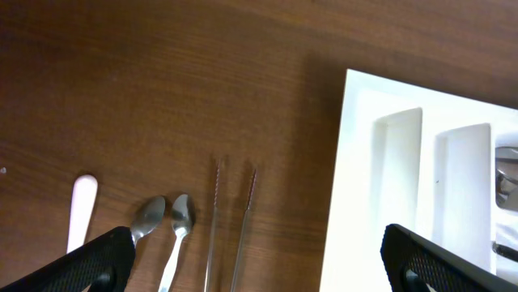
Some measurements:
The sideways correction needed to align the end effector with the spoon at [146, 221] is 114 millimetres to the left.
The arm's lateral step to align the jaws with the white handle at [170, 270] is 91 millimetres to the left.
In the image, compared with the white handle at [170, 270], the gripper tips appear higher.
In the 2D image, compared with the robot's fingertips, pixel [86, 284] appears lower.
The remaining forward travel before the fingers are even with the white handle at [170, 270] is 113 millimetres.
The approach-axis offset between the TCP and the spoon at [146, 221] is 133 millimetres.
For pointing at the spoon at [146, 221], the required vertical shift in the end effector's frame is down.
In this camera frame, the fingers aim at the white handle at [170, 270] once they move down.
